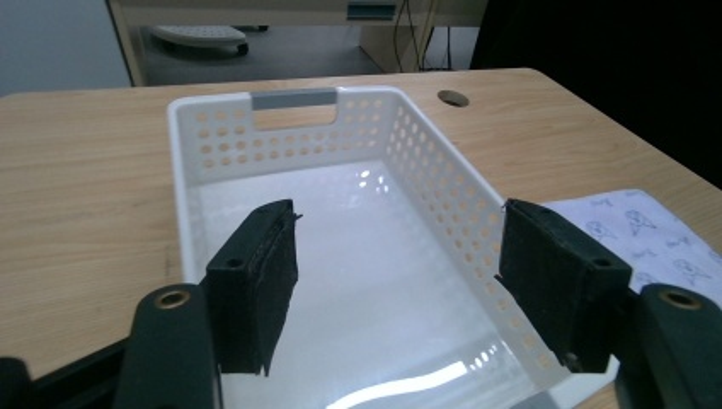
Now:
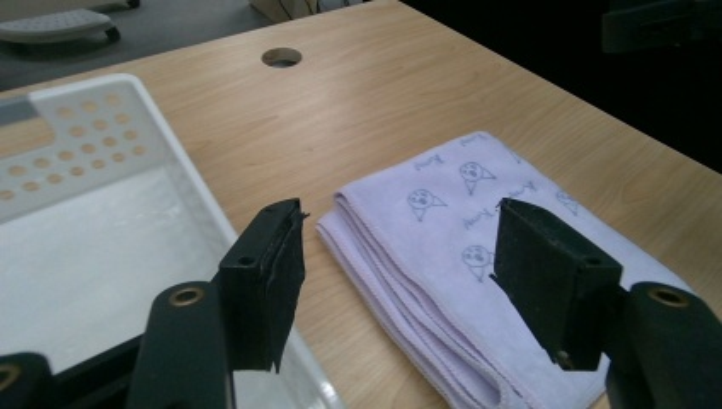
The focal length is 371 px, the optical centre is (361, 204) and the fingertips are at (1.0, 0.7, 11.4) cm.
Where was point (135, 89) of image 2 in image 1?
[403, 99]
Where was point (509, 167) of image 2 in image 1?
[667, 222]
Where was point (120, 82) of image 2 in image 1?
[391, 92]
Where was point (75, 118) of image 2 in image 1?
[353, 110]
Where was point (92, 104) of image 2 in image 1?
[367, 103]
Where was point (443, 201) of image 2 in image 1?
[614, 235]
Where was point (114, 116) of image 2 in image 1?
[374, 115]
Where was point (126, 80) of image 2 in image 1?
[396, 92]
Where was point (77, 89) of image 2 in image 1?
[366, 90]
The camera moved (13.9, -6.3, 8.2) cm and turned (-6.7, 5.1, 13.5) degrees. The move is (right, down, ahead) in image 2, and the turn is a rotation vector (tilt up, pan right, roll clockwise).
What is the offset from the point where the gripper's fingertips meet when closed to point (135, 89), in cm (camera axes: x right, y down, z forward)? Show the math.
In image 1: (403, 99)
Lens distortion: small
Without the rotation = (403, 99) rotated by (6.7, -5.1, -13.5) degrees = (339, 48)
Disparity in x = 339 - 135 = 204 px
Pixels from centre = 339 - 361 = -22 px
Depth = (focal length · move right - pixels from centre · move ahead) / disparity = (371 · 13.9 - (-22) · 8.2) / 204 = (5156.9 - (-180.4)) / 204 = 5337.3 / 204 = 26.2 cm
Right of the camera ≈ -16.1 cm
Down from the camera ≈ -8.2 cm
Offset = (right, down, depth) - fingertips = (-16.1, -8.2, 26.2) - (1.0, 0.7, 11.4) = (-17.1, -8.9, 14.8) cm
Is that point where the fingertips would close? no
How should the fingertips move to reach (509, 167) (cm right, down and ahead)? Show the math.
In image 1: (667, 222)
Lens distortion: small
Without the rotation = (667, 222) rotated by (6.7, -5.1, -13.5) degrees = (610, 115)
Disparity in x = 610 - 509 = 101 px
Pixels from centre = 610 - 361 = 249 px
Depth = (focal length · move right - pixels from centre · move ahead) / disparity = (371 · 13.9 - 249 · 8.2) / 101 = (5156.9 - 2041.8) / 101 = 3115.1 / 101 = 30.8 cm
Right of the camera = (x - centre x) · depth / focal length = (509 - 361) · 30.8 / 371 = 12.3 cm
Down from the camera = (y - centre y) · depth / focal length = (167 - 204) · 30.8 / 371 = -3.1 cm
Offset = (right, down, depth) - fingertips = (12.3, -3.1, 30.8) - (1.0, 0.7, 11.4) = (11.3, -3.8, 19.4) cm
Is that point where the fingertips would close? no
